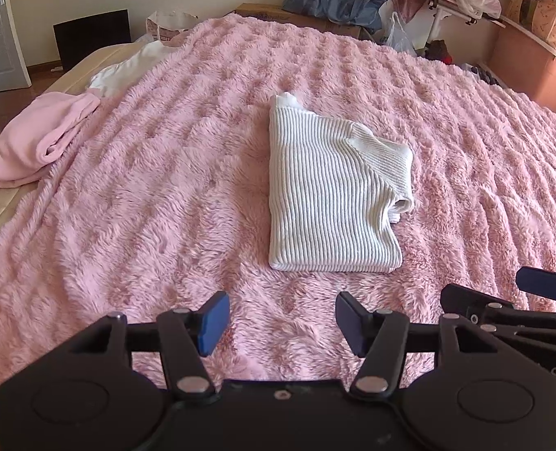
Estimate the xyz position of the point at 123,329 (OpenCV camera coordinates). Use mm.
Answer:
(-47, 32, 81)

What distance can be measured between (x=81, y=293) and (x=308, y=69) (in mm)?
658

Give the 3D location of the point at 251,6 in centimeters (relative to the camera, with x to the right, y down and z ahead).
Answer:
(-15.7, -121.9, 138.2)

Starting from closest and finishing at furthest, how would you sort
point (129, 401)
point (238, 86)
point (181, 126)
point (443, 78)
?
point (129, 401), point (181, 126), point (238, 86), point (443, 78)

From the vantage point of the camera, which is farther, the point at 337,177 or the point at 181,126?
the point at 181,126

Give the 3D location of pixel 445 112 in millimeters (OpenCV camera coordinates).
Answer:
(385, -261, 594)

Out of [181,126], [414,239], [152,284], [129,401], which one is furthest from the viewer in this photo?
[181,126]

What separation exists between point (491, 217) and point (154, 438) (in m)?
0.547

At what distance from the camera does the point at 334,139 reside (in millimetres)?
454

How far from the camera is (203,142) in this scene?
467 millimetres

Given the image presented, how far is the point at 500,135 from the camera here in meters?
0.584

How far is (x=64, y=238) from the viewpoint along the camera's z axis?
33.2 cm

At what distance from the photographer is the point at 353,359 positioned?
29.4cm

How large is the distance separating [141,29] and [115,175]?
1773mm

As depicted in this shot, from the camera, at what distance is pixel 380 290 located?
1.153 feet

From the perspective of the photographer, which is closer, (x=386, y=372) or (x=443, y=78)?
(x=386, y=372)

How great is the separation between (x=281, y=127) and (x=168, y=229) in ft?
0.760

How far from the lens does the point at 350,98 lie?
58.5cm

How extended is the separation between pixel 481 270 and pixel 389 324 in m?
0.378

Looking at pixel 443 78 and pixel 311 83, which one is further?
pixel 443 78

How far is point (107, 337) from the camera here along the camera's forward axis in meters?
0.080

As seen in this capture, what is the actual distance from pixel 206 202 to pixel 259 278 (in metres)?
0.123

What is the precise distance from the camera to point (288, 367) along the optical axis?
0.289 m
